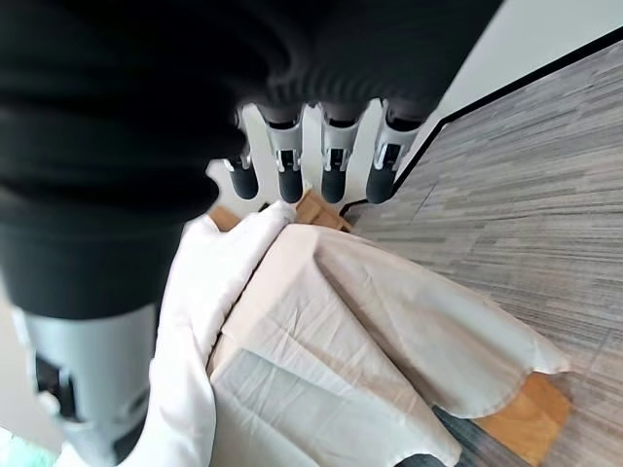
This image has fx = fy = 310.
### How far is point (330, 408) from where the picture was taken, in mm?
405mm

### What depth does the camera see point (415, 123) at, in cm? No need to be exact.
11cm

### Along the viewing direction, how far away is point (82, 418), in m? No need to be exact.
0.07m

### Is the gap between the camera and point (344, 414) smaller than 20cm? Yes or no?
no

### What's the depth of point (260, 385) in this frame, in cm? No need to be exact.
39cm

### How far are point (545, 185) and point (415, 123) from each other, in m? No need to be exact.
0.99m

